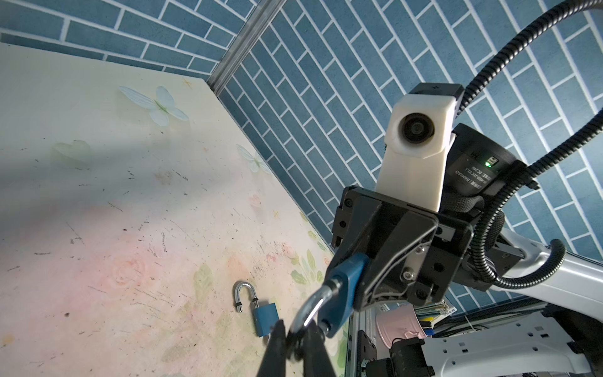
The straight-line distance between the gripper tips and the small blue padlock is 0.273 meters.
